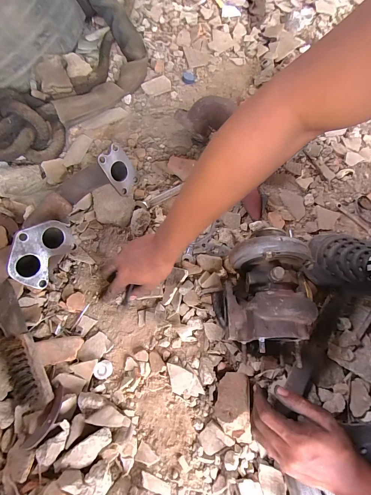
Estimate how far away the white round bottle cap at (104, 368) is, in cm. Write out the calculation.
Opposite edges: (103, 360), (103, 380)
Actual size ≈ 3.5 cm
Size in pixels = 380 - 360 = 20 px
Focal length ≈ 260 px
Distance = focal length · actual size / size in pixels = 260 · 3.5 / 20 = 45.5 cm
